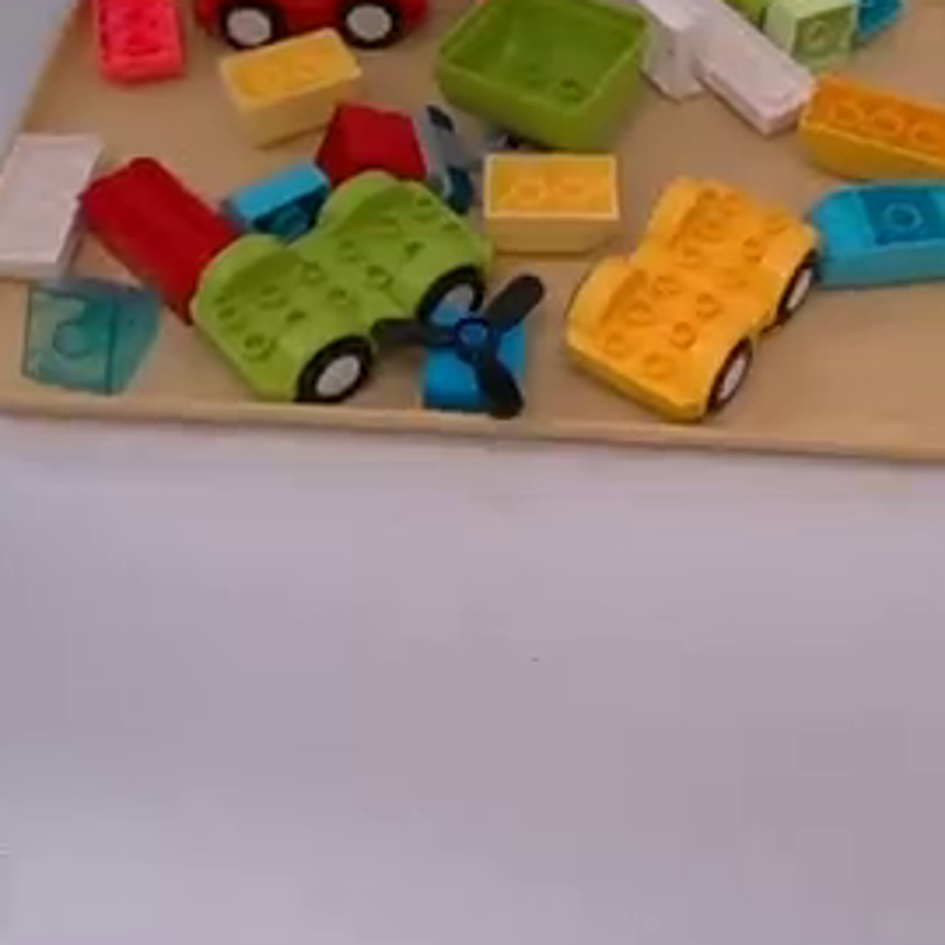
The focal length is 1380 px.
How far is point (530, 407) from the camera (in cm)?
46.7
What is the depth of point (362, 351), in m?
0.454
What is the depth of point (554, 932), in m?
0.366
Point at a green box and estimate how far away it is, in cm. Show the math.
Location: (540, 57)
Opposite edges: (451, 29), (636, 95)
Size in the image = √((636 − 451)² + (95 − 29)²) = 196 px
Physical size ≈ 7.4 cm
Depth = focal length × physical size / size in the image = 1380 × 7.4 / 196 = 52.1 cm
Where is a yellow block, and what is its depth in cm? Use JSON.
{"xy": [866, 134], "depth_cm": 53.0}
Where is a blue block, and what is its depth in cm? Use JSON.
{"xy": [883, 232], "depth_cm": 50.0}
